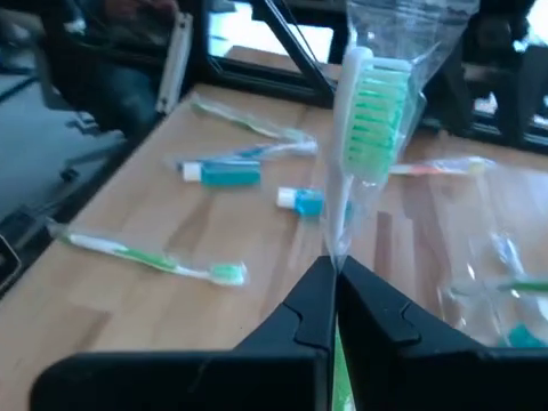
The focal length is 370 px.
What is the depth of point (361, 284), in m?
0.083
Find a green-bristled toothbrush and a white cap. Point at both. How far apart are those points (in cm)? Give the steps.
Green-bristled toothbrush: pixel (224, 274), depth ≈ 34.0 cm
White cap: pixel (191, 167), depth ≈ 43.6 cm
Difference in the image plane ≈ 12.5 cm
Depth difference = 43.6 − 34.0 = 9.6 cm
Distance = √(difference in the image plane² + depth difference²) = √(12.5² + 9.6²) = 15.8 cm
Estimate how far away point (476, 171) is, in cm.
53.8
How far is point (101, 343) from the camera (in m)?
0.294
